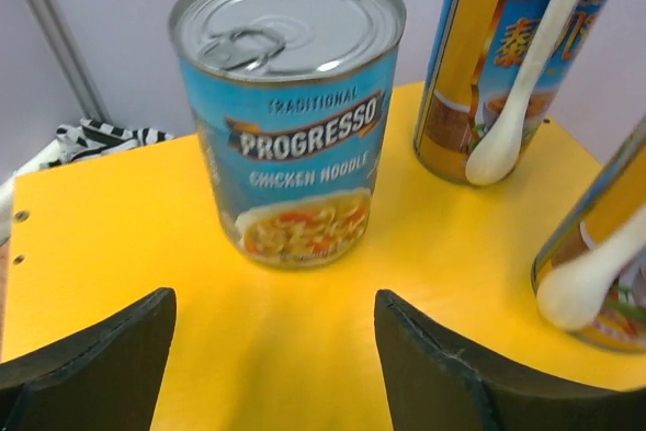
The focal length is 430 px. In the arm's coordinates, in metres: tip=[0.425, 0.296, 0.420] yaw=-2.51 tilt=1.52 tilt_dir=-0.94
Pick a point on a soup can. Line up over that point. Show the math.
Soup can: at (289, 63)
Where the gripper would land: (281, 361)
Gap right in the image ≈ 0.007 m
Gap up in the image ≈ 0.058 m
Image right, in the arm's axes = (cos(yaw), sin(yaw)) = (cos(-2.51), sin(-2.51)) = (-0.807, -0.590)
Image up, in the arm's axes = (-sin(yaw), cos(yaw)) = (0.590, -0.807)
Move = gap right · image right + gap up · image up = 0.007 · (-0.807, -0.590) + 0.058 · (0.590, -0.807) = (0.029, -0.051) m
Goal = tip + move = (0.425, 0.296) + (0.029, -0.051) = (0.454, 0.245) m
Length of the move = √(0.029² + (-0.051)²) = 0.059 m
Lined up before moving (within 0.02 m)? 0.059 ≥ 0.02, so no
